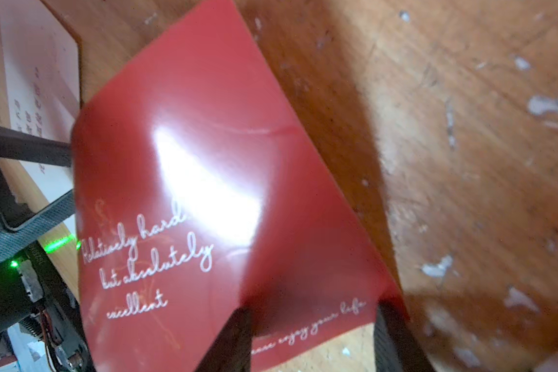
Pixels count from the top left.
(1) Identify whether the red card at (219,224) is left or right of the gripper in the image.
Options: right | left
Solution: left
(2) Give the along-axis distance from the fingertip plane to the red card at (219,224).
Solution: 0.016 metres.
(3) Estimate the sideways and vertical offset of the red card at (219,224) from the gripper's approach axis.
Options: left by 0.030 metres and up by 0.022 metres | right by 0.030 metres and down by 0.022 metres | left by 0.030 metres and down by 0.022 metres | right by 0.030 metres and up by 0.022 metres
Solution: left by 0.030 metres and up by 0.022 metres
